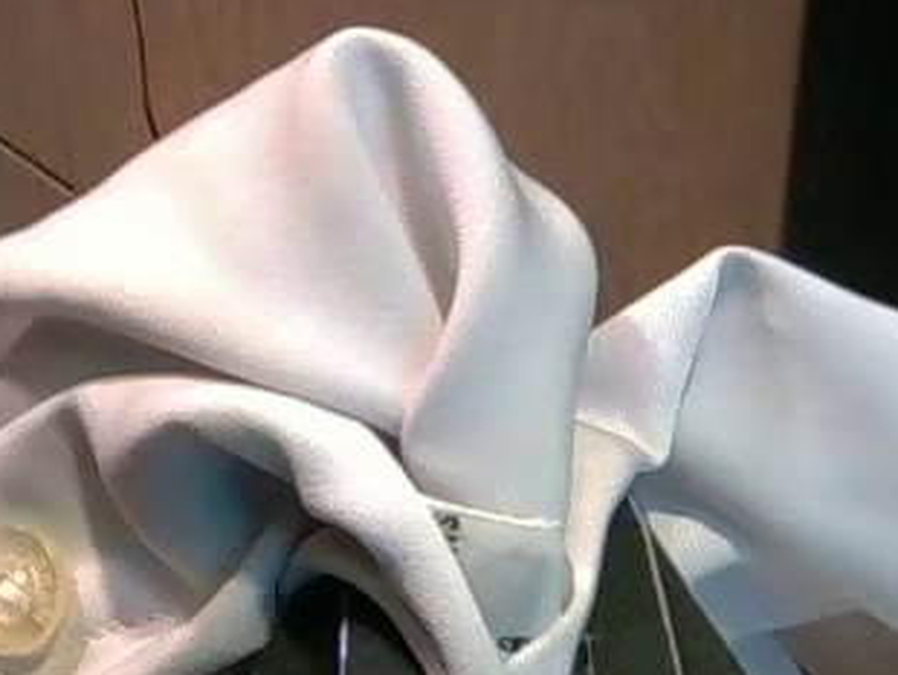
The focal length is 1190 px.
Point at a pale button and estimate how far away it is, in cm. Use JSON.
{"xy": [10, 583], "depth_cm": 9.5}
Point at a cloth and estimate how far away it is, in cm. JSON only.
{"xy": [299, 343], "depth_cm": 8.6}
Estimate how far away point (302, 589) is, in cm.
8.1
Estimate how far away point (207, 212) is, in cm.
9.8
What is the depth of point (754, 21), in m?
0.499
